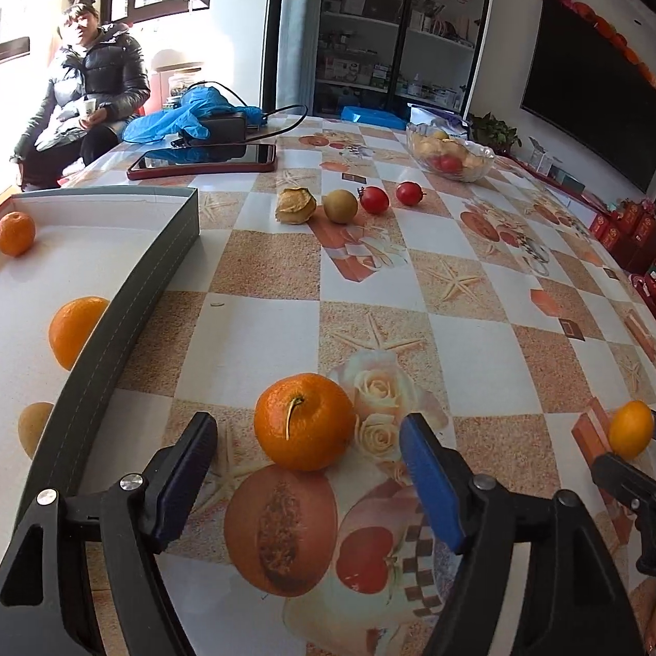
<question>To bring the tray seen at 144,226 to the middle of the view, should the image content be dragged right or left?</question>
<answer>Right</answer>
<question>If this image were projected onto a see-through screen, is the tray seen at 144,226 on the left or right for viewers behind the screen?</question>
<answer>Right</answer>
